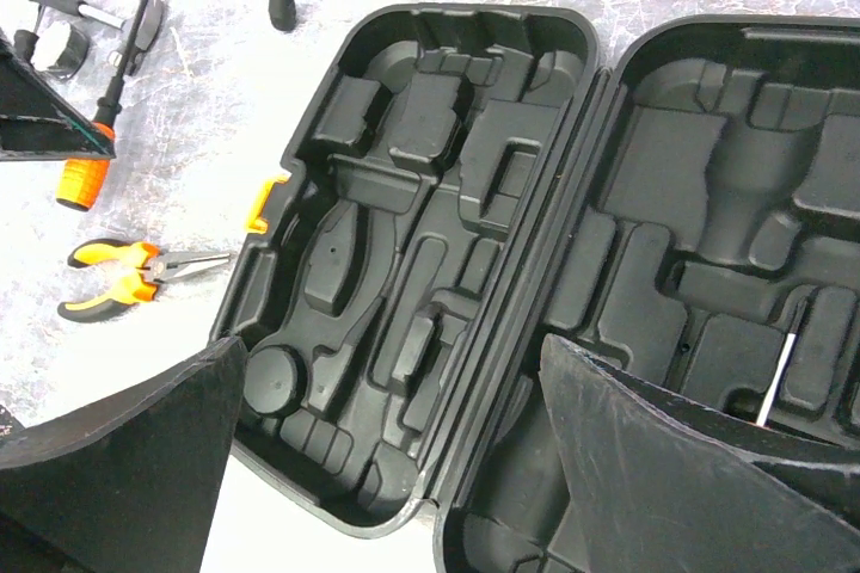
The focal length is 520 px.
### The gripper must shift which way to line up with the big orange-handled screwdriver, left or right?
Left.

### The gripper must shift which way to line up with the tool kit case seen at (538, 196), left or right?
Right.

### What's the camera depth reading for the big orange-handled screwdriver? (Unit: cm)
37.8 cm.

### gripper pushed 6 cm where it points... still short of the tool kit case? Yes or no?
Yes.

